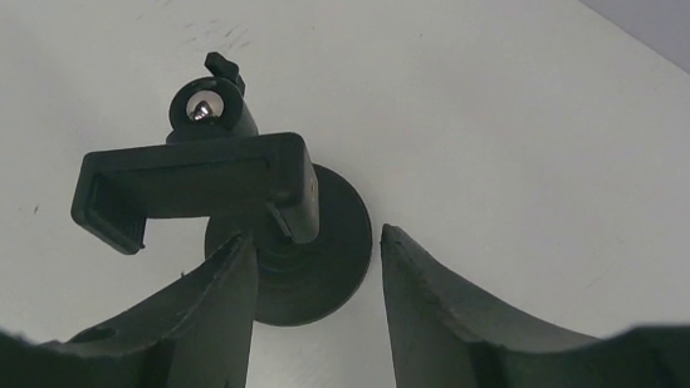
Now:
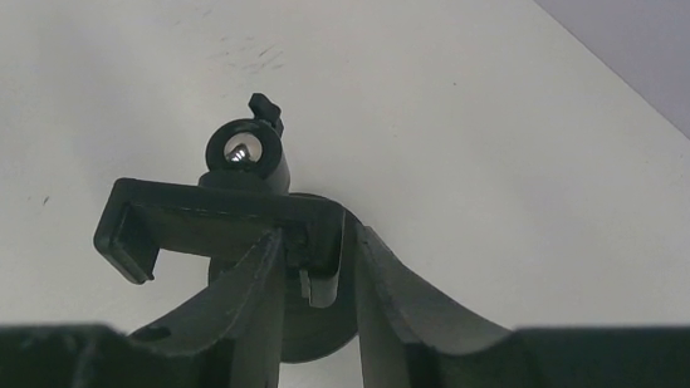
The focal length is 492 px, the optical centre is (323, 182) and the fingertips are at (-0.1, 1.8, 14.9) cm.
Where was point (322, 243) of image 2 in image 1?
[286, 174]
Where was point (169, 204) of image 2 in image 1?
[137, 166]
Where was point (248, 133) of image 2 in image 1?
[208, 91]
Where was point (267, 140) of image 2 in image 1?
[227, 94]
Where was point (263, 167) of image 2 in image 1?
[226, 120]
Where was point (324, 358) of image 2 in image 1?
[326, 317]
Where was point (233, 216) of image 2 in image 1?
[198, 165]
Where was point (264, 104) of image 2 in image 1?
[220, 62]
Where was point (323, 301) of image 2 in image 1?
[305, 235]
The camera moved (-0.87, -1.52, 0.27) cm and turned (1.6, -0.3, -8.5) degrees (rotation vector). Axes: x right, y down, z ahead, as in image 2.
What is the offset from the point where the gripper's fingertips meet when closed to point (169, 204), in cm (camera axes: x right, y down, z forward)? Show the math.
In image 1: (137, 166)
Lens distortion: small
Corrected for the turn = (137, 166) rotated by (-1.6, 0.3, 8.5) degrees = (144, 153)
Parallax in y = 153 - 204 = -51 px
Pixels from centre = 153 - 182 = -29 px
Depth = (focal length * move down - pixels from centre * move ahead) / parallax = (492 * (-1.52) - (-29) * 0.27) / (-51) = (-747.84 - (-7.83)) / (-51) = -740.01 / (-51) = 14.5 cm
Right of the camera = (x - centre x) * depth / focal length = (169 - 323) * 14.5 / 492 = -4.5 cm
Down from the camera = (y - centre y) * depth / focal length = (204 - 182) * 14.5 / 492 = 0.6 cm
Offset = (right, down, depth) - fingertips = (-4.5, 0.6, 14.5) - (-0.1, 1.8, 14.9) = (-4.4, -1.2, -0.4) cm
Is that point where the fingertips would close? maybe
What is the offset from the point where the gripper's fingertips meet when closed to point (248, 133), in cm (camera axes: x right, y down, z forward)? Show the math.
In image 1: (208, 91)
Lens distortion: small
Corrected for the turn = (208, 91) rotated by (-1.6, 0.3, 8.5) degrees = (225, 90)
Parallax in y = 90 - 133 = -43 px
Pixels from centre = 90 - 182 = -92 px
Depth = (focal length * move down - pixels from centre * move ahead) / parallax = (492 * (-1.52) - (-92) * 0.27) / (-43) = (-747.84 - (-24.84)) / (-43) = -723 / (-43) = 16.8 cm
Right of the camera = (x - centre x) * depth / focal length = (248 - 323) * 16.8 / 492 = -2.6 cm
Down from the camera = (y - centre y) * depth / focal length = (133 - 182) * 16.8 / 492 = -1.7 cm
Offset = (right, down, depth) - fingertips = (-2.6, -1.7, 16.8) - (-0.1, 1.8, 14.9) = (-2.5, -3.5, 1.9) cm
Is that point where the fingertips would close? no
